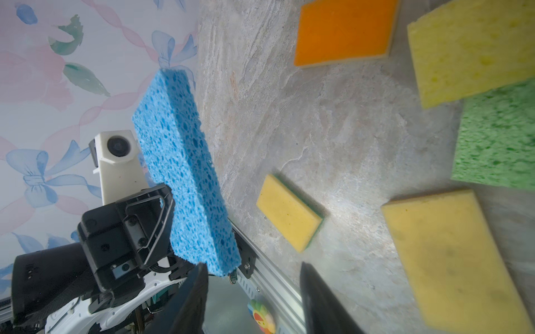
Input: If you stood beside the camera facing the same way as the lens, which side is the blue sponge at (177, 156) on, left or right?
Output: left
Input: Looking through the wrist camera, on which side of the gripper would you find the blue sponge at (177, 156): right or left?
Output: left
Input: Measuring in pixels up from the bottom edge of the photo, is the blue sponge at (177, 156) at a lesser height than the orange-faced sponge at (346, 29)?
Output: yes
